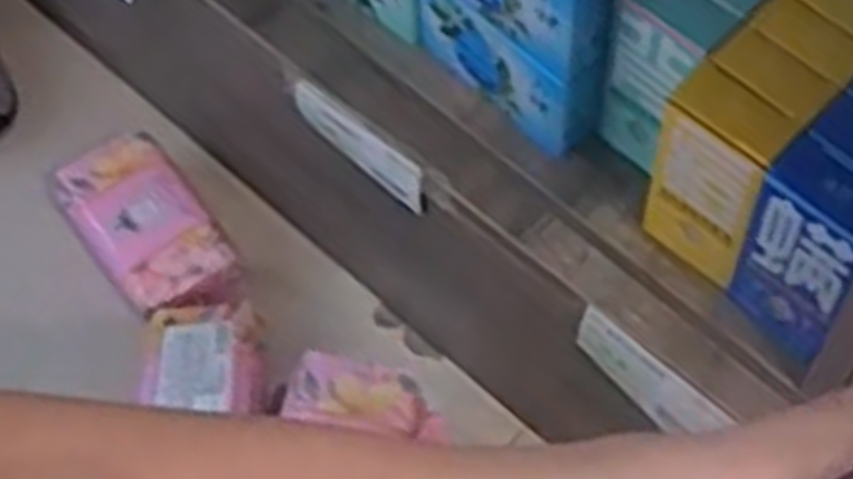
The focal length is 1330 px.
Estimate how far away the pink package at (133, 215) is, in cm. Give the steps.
Edges: (93, 149), (207, 304)
True size ~ 12.0 cm
Apparent size = sqrt((207 - 93)**2 + (304 - 149)**2) = 192 px
Depth = focal length * true size / apparent size = 1330 * 12.0 / 192 = 83.1 cm
